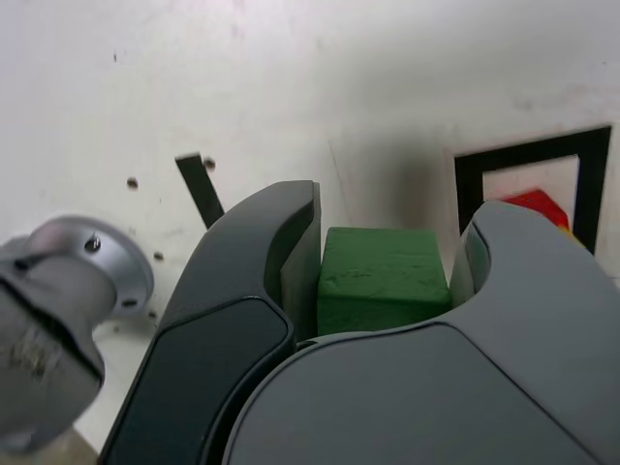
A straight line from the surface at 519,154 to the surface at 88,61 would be 278 millimeters long.
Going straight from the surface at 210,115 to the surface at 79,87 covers 87 millimeters.
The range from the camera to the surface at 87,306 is 273 millimeters.
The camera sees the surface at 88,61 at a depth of 234 millimeters.
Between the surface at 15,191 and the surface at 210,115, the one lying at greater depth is the surface at 15,191.
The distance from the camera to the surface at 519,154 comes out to 239 millimeters.
